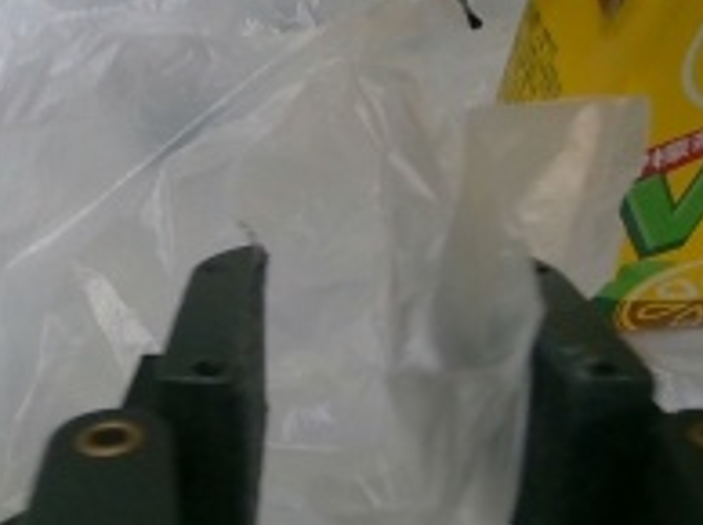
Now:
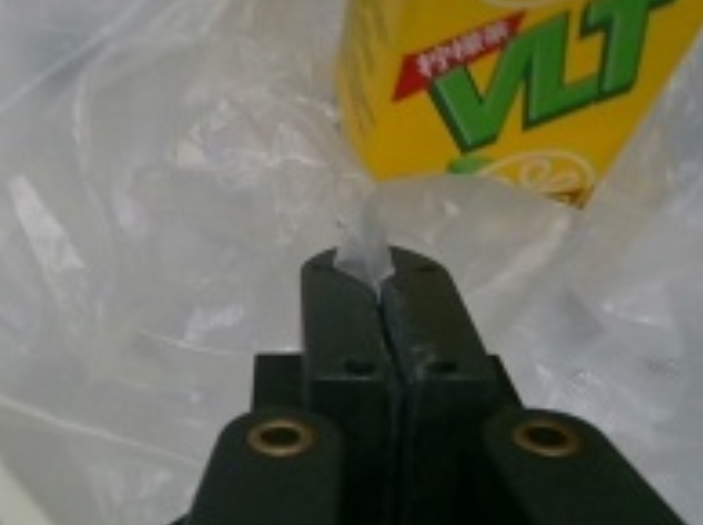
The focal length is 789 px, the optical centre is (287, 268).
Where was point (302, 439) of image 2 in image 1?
on the gripper
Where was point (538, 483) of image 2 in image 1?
on the gripper
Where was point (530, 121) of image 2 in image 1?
out of view
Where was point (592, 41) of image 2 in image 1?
out of view
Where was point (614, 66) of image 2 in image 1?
out of view
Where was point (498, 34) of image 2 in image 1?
out of view
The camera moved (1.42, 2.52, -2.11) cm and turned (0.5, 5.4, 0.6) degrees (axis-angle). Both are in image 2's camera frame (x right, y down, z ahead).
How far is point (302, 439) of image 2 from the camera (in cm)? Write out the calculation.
In image 1: it moves with the camera, so can't triangulate
Depth ≈ 7.3 cm
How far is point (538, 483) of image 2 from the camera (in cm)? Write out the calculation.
In image 1: it moves with the camera, so can't triangulate
Depth ≈ 6.6 cm
